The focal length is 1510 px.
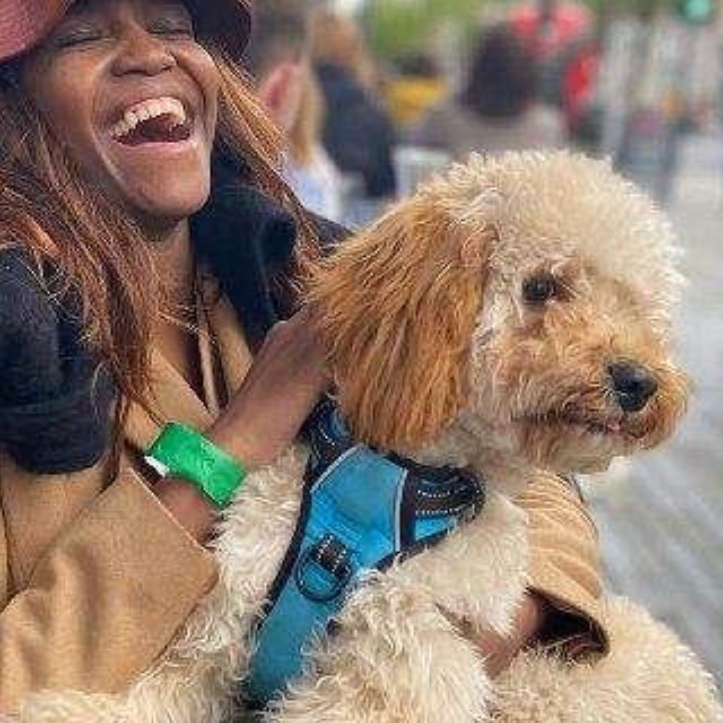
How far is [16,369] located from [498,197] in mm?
563

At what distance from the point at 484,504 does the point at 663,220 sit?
0.38 metres

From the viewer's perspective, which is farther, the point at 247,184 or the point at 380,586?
the point at 247,184

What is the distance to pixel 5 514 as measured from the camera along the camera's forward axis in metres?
1.78

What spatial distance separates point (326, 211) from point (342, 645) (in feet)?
10.8

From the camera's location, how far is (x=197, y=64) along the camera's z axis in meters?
2.00

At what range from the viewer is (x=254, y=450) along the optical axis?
5.71 feet

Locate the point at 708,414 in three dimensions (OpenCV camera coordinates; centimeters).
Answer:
(201, 31, 898)

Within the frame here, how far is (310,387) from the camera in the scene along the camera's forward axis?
1.72m

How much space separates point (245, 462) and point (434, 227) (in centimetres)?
35

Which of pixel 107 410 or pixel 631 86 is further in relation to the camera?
pixel 631 86

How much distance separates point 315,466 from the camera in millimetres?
1709

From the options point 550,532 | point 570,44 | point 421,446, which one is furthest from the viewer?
point 570,44

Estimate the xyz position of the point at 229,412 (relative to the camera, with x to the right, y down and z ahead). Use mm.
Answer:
(-156, 60, 1784)

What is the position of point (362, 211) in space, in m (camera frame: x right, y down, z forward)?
(0.00, -0.66, 6.67)

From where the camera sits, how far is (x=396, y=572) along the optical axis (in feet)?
5.37

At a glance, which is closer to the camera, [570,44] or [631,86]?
[570,44]

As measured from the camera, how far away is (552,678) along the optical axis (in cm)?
177

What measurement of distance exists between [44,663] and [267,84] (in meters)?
2.80

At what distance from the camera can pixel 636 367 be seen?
5.22ft

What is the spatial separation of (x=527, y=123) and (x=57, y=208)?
6.66m

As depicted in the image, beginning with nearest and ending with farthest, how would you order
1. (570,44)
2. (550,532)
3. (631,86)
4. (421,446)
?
1. (421,446)
2. (550,532)
3. (570,44)
4. (631,86)

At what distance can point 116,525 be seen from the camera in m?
1.67
